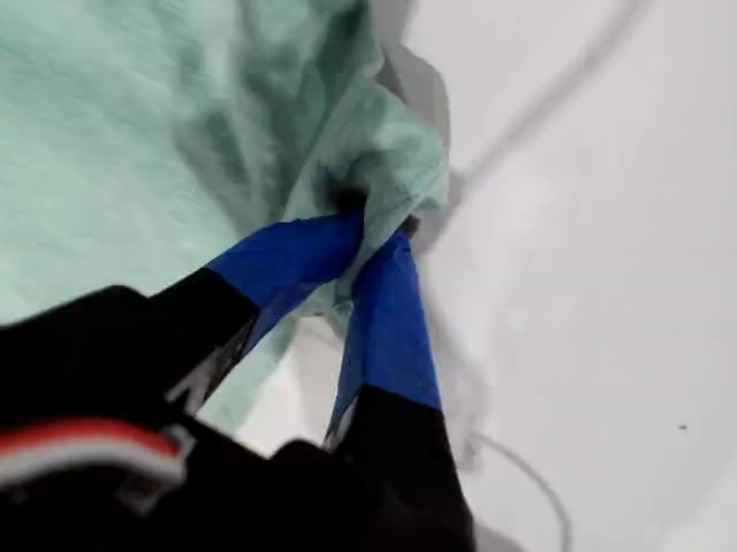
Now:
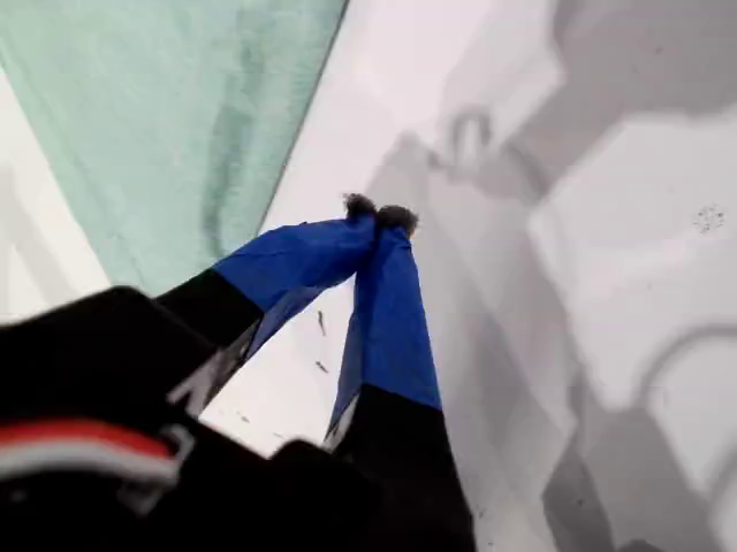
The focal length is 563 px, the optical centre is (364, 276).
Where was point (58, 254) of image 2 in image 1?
out of view
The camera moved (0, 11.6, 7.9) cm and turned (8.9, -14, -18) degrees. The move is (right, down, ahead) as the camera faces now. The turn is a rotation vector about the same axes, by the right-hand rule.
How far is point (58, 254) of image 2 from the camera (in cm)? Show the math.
Same point in image 1: out of view, so can't triangulate
Depth by eye ≈ 43.5 cm
